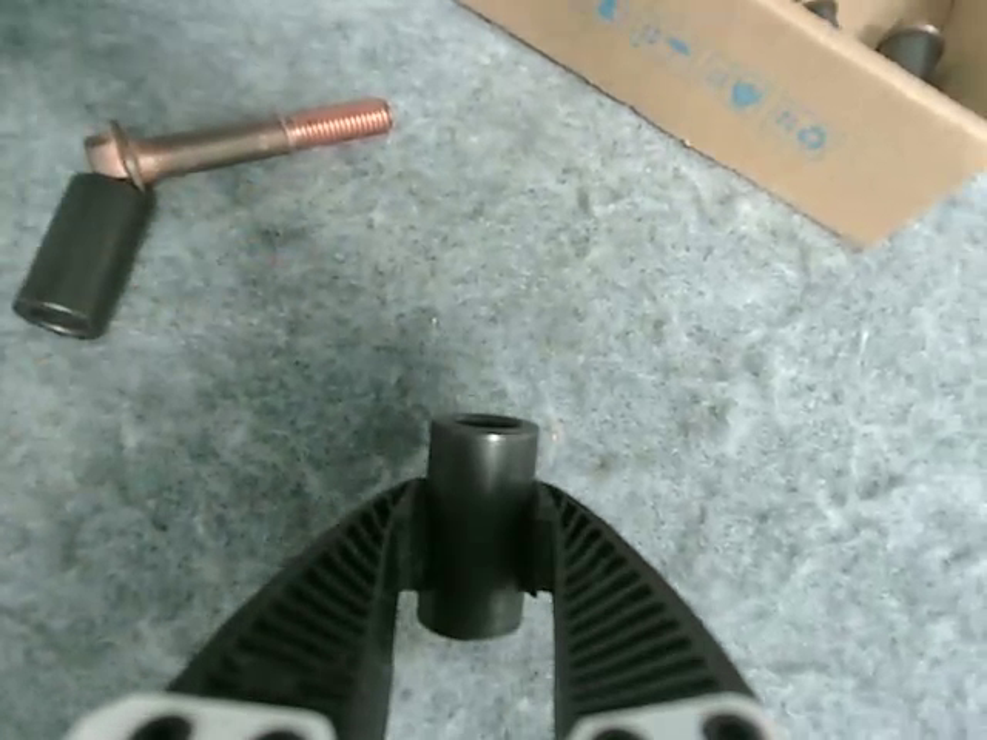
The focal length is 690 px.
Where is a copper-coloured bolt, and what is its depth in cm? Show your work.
Location: (139, 161)
Edges: (88, 159), (386, 132)
Apparent size = √((386 - 88)² + (159 - 132)²) = 299 px
Actual size ≈ 7.1 cm
Depth = focal length · actual size / apparent size = 690 · 7.1 / 299 = 16.4 cm
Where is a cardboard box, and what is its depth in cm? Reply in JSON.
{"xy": [790, 99], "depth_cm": 18.4}
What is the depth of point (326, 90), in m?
0.19
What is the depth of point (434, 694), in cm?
14.6
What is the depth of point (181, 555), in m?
0.15
